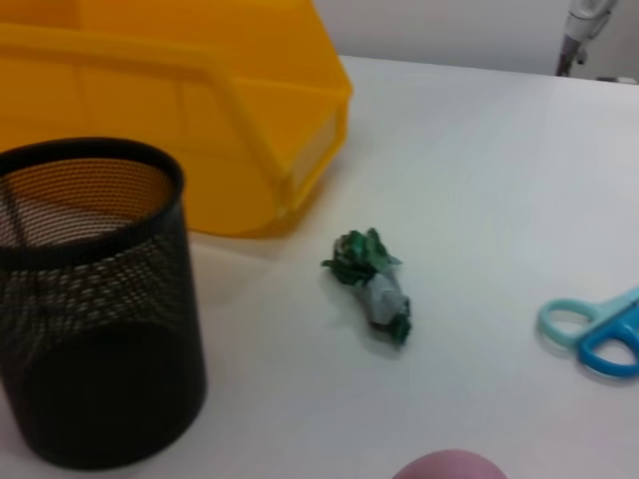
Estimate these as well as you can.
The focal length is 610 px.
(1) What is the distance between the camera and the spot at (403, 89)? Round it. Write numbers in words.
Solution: Twenty-four inches
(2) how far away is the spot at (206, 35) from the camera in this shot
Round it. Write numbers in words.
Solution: Seventeen inches
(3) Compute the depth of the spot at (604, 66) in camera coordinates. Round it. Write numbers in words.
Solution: Eighty-seven inches
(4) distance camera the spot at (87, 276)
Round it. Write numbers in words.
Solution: Eight inches
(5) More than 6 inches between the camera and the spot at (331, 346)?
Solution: Yes
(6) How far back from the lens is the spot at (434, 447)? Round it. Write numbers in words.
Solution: Ten inches
